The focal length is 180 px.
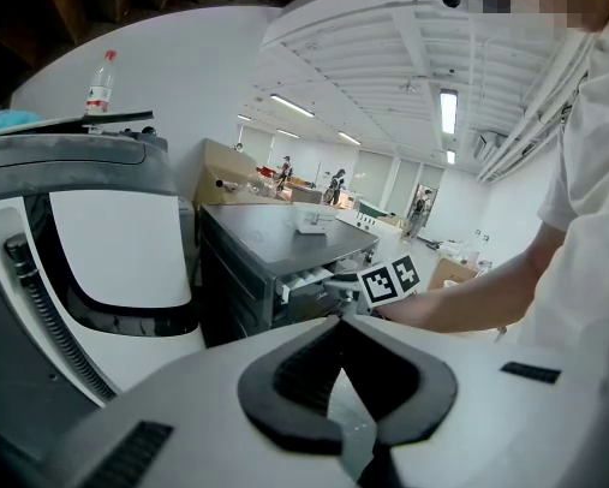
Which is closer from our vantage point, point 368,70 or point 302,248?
point 302,248

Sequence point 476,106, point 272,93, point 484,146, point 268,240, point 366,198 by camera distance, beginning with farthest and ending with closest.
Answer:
point 366,198 > point 272,93 > point 484,146 > point 476,106 > point 268,240

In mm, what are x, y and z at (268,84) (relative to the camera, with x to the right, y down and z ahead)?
(-870, -3183, 2908)

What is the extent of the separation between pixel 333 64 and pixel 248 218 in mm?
2739

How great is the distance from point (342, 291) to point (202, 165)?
4.912 ft

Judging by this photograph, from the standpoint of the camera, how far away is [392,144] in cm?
376.1

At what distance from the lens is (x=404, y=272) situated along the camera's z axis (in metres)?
0.267

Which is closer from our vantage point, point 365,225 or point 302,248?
point 302,248

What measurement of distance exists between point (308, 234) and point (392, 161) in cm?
447.0

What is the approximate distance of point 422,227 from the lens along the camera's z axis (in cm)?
397.2

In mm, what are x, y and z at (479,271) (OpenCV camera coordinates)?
(2410, 465, 1842)

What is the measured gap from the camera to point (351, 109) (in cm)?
320.9

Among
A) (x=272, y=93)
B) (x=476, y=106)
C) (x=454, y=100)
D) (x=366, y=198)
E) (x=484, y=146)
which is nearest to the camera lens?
(x=454, y=100)

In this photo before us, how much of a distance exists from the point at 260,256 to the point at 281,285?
3.54 inches

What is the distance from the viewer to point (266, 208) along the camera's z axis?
0.823 m

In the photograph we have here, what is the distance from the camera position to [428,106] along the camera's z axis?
1.653 m

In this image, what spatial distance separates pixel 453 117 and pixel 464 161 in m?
2.563

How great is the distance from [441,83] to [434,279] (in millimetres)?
2697

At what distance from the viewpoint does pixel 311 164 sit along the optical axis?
5.010 m

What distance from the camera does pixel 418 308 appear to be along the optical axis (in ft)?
0.824

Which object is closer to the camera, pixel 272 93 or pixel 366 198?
pixel 272 93

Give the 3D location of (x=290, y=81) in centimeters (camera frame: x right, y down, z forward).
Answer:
(-38.7, -295.1, 259.3)

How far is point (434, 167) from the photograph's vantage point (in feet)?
11.453
